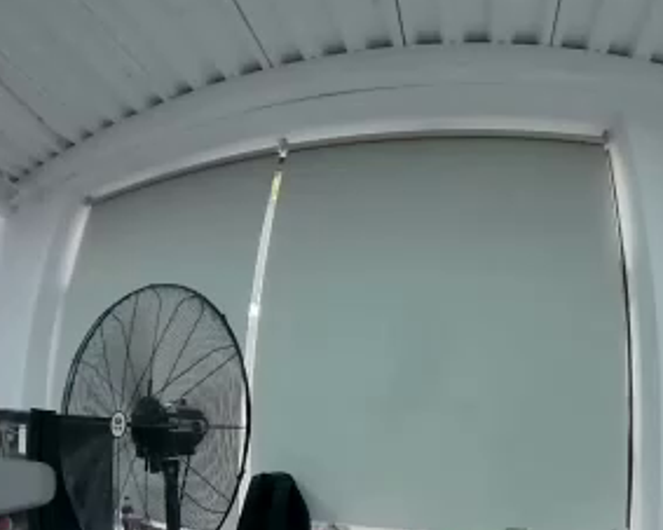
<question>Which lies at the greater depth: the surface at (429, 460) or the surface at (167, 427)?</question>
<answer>surface at (429, 460)</answer>
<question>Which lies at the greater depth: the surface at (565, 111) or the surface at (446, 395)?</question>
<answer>surface at (565, 111)</answer>
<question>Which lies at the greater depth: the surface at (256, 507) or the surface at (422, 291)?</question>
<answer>surface at (422, 291)</answer>
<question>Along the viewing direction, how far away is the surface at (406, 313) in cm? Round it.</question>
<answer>151</answer>
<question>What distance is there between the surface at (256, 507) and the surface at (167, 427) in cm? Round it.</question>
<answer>62</answer>
